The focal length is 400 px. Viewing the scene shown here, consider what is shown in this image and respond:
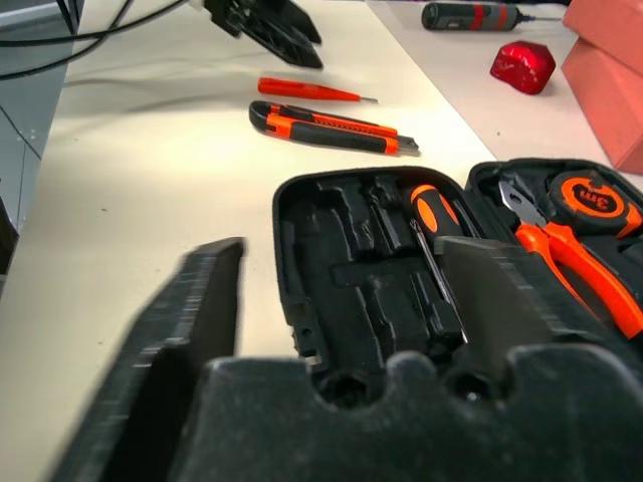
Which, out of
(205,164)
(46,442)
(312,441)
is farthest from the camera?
(205,164)

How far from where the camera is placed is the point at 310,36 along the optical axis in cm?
40.6

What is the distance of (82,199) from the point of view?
0.896ft

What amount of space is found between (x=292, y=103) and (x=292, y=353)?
10.04 inches

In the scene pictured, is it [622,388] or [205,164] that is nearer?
[622,388]

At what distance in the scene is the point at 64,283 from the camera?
0.228m

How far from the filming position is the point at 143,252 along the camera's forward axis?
24.9 centimetres

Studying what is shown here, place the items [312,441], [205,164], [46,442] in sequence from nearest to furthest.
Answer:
[312,441], [46,442], [205,164]

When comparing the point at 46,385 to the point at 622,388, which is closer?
the point at 622,388

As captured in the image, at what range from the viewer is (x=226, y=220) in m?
0.274

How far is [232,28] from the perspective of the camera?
37.0 cm

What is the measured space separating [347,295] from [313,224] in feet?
0.189

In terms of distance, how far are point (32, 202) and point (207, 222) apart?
0.117 m

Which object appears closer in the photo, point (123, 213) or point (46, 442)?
point (46, 442)

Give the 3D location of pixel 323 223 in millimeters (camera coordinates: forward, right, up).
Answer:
(269, 4, 10)

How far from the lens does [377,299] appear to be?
0.723ft

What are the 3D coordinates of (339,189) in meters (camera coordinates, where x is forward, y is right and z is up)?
(0.275, 0.015, 0.034)

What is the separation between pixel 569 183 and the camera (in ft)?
0.976

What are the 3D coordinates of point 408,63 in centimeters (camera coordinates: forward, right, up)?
(47.4, 10.8, 20.8)

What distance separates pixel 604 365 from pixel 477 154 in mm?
330

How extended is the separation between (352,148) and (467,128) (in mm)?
127

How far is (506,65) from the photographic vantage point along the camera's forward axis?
1.470 feet

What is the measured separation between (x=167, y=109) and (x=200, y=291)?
1.071 feet
